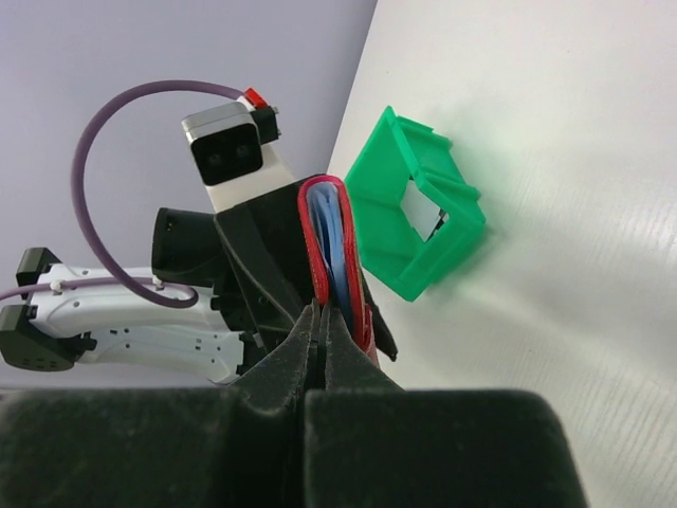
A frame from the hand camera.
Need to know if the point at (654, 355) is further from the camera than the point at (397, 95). Nope
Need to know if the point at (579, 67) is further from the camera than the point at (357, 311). Yep
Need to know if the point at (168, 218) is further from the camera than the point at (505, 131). Nope
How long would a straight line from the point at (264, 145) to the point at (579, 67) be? 10.7 inches
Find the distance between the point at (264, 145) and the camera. 10.7 inches
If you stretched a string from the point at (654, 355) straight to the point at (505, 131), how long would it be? 9.4 inches
